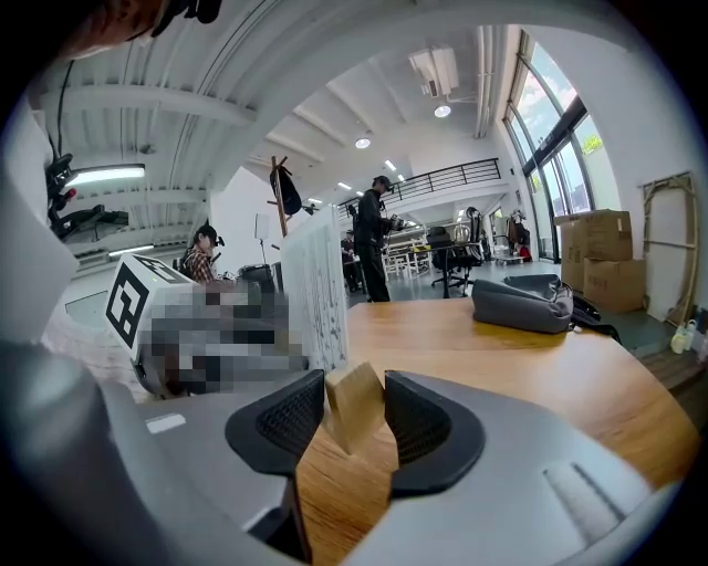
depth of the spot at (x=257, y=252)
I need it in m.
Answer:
~2.860 meters.
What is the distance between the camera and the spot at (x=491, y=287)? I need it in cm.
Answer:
~43.5 centimeters.
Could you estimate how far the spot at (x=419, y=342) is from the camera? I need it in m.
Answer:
~0.452 meters.
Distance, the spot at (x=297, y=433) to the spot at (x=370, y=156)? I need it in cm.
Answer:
~639.4 centimeters.
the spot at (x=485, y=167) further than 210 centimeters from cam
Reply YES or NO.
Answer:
YES.
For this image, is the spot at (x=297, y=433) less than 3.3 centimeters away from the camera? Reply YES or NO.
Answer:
NO.
